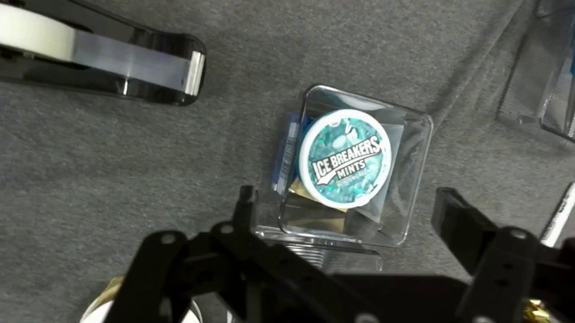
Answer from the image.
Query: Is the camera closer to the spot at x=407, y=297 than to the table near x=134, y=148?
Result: yes
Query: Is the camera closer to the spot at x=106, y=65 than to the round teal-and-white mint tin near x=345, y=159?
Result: yes
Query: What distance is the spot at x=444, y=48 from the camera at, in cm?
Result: ~30.9 cm
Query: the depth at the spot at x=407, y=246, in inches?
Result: ~13.2 in
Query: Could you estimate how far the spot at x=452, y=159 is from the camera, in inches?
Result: ~12.9 in
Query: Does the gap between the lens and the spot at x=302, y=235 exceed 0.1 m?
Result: yes
